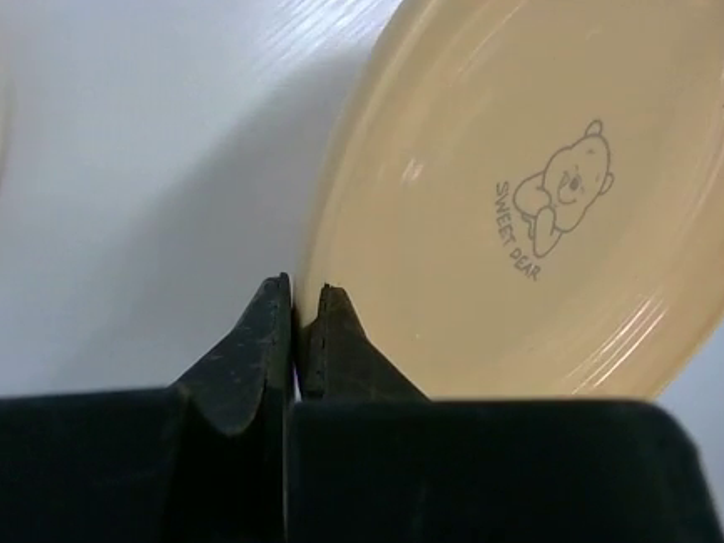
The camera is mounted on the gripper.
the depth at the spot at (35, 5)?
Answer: Depth: 25.6 centimeters.
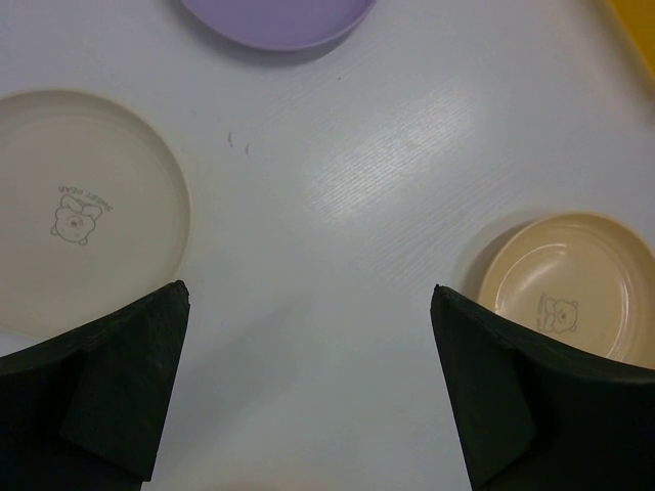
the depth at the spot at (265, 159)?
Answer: Depth: 35.1 centimeters.
